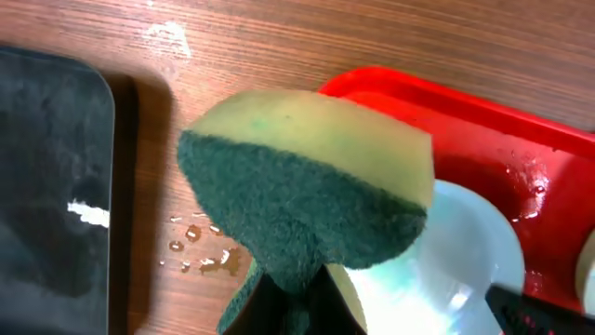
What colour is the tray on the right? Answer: Red
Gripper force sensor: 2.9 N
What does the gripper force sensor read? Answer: The gripper force sensor reads 2.9 N.
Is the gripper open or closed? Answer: Closed on an object
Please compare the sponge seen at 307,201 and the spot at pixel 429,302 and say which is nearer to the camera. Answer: The sponge seen at 307,201
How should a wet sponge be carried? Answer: Gently, without squeezing out water
